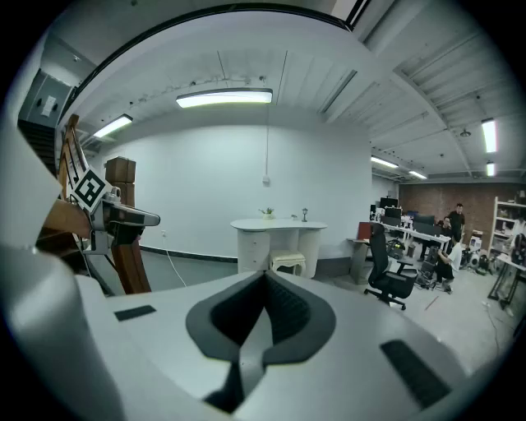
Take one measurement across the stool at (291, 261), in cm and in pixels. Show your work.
Physical size ≈ 41.5 cm
Endpoints: (269, 259), (305, 263)
Size in pixels = √((305 − 269)² + (263 − 259)²) = 36 px
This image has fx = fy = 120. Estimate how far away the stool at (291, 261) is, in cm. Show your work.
Distance from the camera = focal length × physical size ÷ size in pixels = 120 × 41.5 ÷ 36 = 138.3 cm
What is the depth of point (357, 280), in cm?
168.2
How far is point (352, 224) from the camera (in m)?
1.983
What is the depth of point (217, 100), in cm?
117.7
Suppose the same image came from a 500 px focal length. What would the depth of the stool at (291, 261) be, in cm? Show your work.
Distance from the camera = focal length × physical size ÷ size in pixels = 500 × 41.5 ÷ 36 = 576.4 cm
